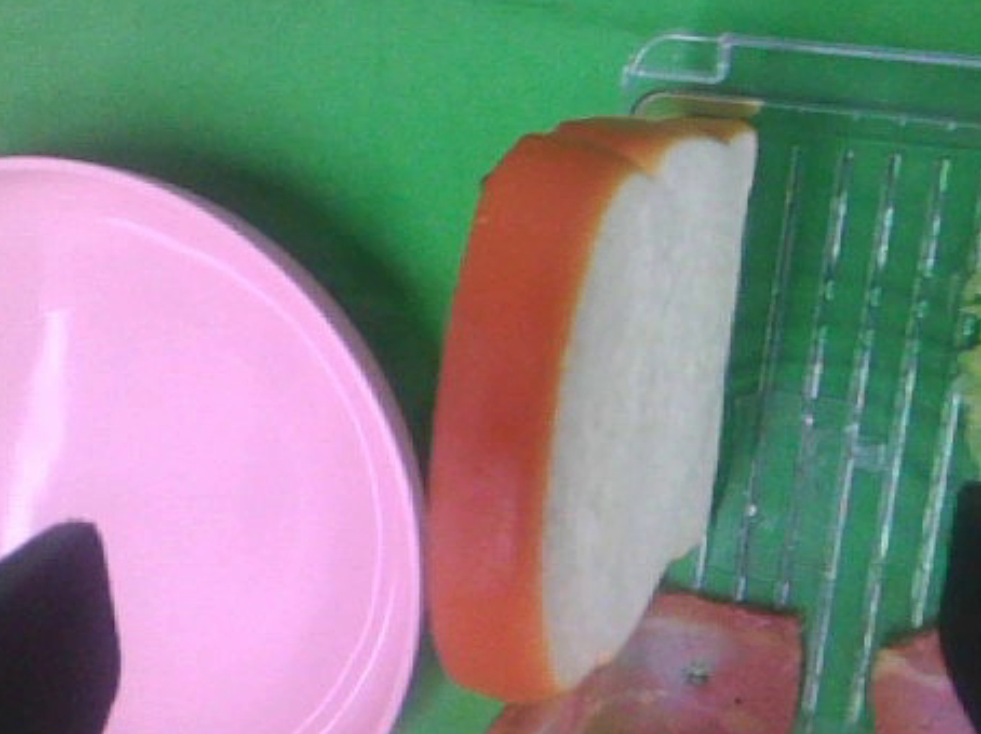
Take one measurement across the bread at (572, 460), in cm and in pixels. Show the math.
Real size ≈ 9.3 cm
Edge pixels: (541, 698), (617, 120)
Size in pixels = √((617 − 541)² + (698 − 120)²) = 583 px
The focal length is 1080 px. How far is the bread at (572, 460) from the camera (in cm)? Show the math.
Distance = focal length × real size / size in pixels = 1080 × 9.3 / 583 = 17.2 cm
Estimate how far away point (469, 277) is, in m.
0.156
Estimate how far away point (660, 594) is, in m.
0.286
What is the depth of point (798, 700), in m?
0.282
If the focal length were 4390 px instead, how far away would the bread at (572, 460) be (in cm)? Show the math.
Distance = focal length × real size / size in pixels = 4390 × 9.3 / 583 = 70.0 cm
